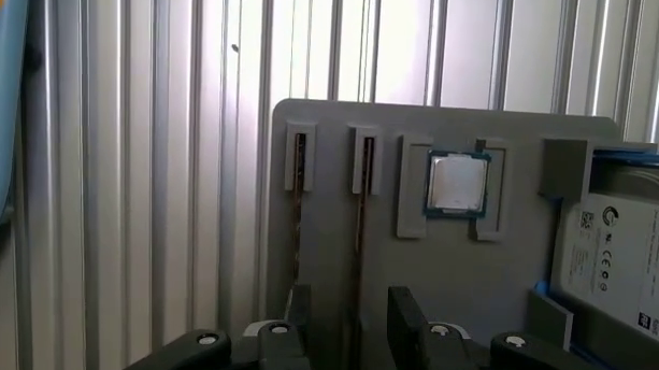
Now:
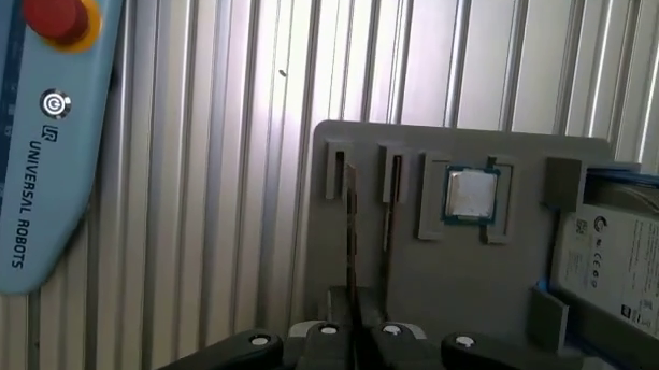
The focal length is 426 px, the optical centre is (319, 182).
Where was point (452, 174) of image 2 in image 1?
[434, 160]
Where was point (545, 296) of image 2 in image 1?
[545, 301]
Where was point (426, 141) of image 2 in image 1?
[404, 122]
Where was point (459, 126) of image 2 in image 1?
[443, 104]
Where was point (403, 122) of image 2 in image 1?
[377, 100]
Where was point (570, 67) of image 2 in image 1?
[569, 32]
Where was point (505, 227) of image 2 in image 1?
[498, 221]
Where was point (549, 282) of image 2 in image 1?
[550, 285]
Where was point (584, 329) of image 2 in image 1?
[592, 340]
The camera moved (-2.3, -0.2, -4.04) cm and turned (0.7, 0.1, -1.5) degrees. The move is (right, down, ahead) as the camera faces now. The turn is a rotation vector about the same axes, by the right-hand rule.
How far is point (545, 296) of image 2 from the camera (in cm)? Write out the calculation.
Match in image 1: (545, 301)
Lens distortion: small
Corrected for the turn = (545, 301) rotated by (-0.7, -0.1, 1.5) degrees = (542, 312)
Shift in y = 312 - 296 = 16 px
Pixels from centre = 312 - 182 = 130 px
Depth = (focal length · move down - pixels from centre · move ahead) / shift = (426 · (-0.2) - 130 · (-4.04)) / 16 = (-85.2 - (-525.2)) / 16 = 440 / 16 = 27.5 cm
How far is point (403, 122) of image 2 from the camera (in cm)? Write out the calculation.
Match in image 1: (377, 100)
Lens distortion: small
Corrected for the turn = (377, 100) rotated by (-0.7, -0.1, 1.5) degrees = (378, 107)
Shift in x = 378 - 403 = -25 px
Pixels from centre = 378 - 319 = 59 px
Depth = (focal length · move right - pixels from centre · move ahead) / shift = (426 · (-2.3) - 59 · (-4.04)) / (-25) = (-979.8 - (-238.36)) / (-25) = -741.44 / (-25) = 29.7 cm
